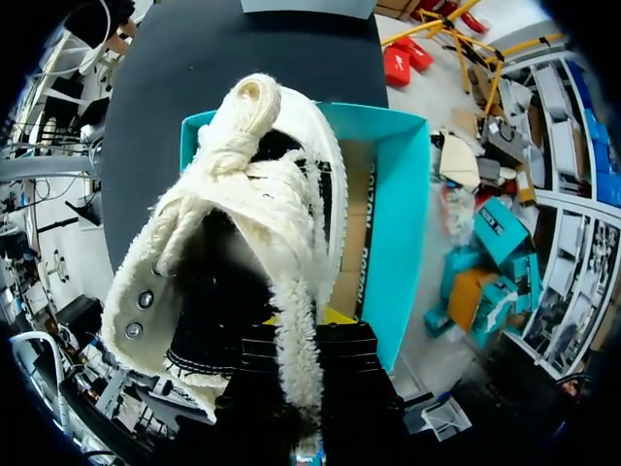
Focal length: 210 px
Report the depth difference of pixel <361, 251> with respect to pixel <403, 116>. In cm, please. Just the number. 18.5
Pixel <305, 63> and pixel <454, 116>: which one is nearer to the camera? pixel <305, 63>
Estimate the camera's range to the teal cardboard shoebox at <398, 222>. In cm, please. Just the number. 27.4
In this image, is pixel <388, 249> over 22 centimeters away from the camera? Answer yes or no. yes
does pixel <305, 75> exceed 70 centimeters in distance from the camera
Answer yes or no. no
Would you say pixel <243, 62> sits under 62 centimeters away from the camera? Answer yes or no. yes
